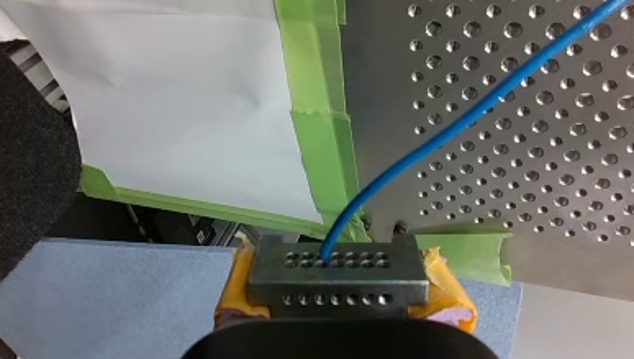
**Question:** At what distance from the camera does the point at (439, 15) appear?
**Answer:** 26.2 centimetres or so.

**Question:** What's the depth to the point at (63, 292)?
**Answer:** 55.7 centimetres or so.

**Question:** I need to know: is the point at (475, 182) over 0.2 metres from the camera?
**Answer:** Yep.

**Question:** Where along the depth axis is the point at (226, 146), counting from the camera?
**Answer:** I'd say 40.8 centimetres.

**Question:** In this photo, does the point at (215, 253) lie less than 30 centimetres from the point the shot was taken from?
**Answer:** Nope.

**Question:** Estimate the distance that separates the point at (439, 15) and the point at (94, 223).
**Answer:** Approximately 71.5 centimetres.

